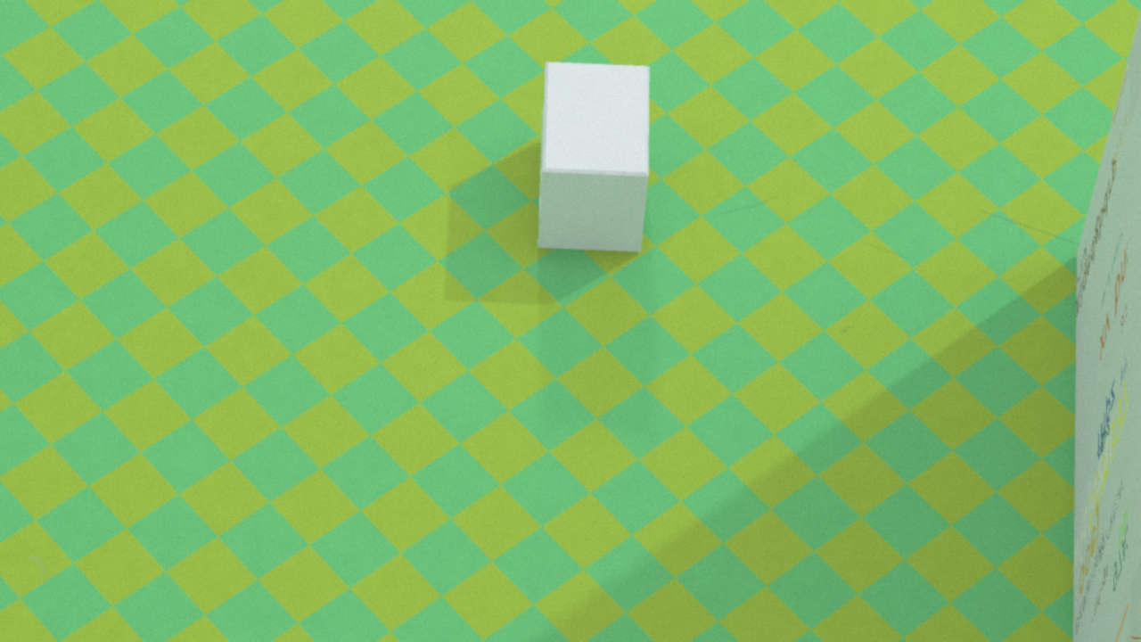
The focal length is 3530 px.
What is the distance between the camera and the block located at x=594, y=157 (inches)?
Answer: 43.1 inches
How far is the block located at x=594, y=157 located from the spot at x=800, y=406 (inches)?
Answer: 3.9 inches
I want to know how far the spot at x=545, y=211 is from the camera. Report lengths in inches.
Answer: 43.6 inches
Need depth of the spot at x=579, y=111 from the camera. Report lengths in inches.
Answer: 43.5 inches
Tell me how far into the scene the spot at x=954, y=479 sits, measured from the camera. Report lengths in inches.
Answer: 42.5 inches
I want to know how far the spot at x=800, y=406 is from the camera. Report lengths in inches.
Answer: 43.0 inches
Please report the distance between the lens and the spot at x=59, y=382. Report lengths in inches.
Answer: 42.8 inches
